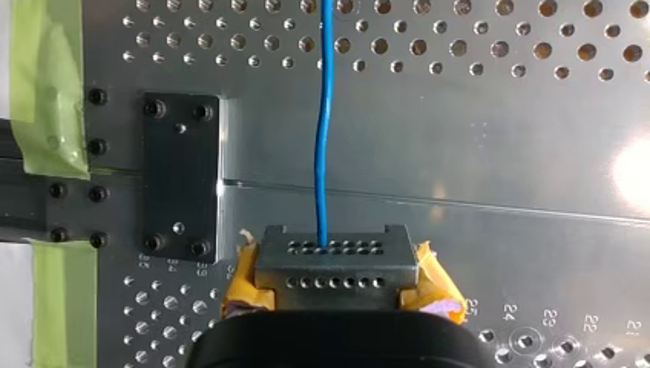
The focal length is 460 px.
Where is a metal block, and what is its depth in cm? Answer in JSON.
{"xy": [181, 121], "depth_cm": 27.0}
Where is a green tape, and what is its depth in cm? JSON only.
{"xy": [46, 63], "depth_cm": 28.5}
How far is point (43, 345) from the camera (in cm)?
31.9
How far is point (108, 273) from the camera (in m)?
0.300
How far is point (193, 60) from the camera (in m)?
0.271
